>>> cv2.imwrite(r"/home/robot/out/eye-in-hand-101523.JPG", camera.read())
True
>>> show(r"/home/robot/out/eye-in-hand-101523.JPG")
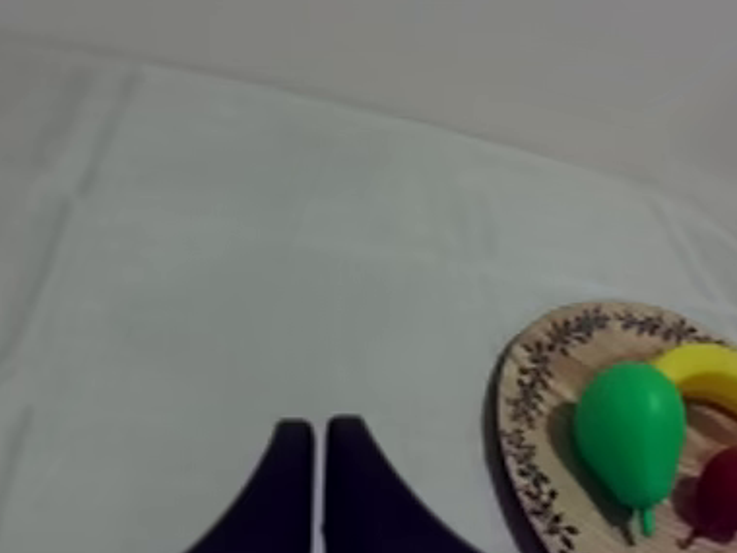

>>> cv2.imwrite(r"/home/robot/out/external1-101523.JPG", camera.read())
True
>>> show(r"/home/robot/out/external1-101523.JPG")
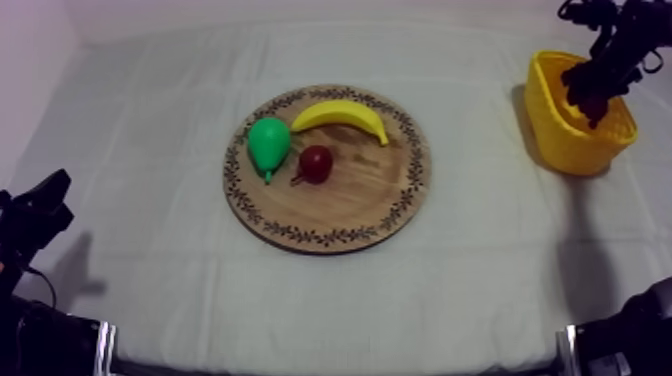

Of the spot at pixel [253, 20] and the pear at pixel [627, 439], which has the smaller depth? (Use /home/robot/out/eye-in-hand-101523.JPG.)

The pear at pixel [627, 439].

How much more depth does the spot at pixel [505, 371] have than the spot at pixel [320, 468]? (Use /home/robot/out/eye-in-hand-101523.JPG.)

330 millimeters.

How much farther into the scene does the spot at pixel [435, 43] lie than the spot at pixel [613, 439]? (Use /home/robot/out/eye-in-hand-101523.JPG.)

294 millimeters.

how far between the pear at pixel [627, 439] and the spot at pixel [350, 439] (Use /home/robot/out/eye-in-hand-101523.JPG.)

303 millimeters.

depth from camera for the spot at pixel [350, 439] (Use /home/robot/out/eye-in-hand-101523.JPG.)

109 millimeters.

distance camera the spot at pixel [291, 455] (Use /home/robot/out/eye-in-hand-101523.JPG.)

104 millimeters.

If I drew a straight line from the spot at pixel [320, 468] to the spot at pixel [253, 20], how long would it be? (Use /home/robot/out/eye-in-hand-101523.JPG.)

598 millimeters.

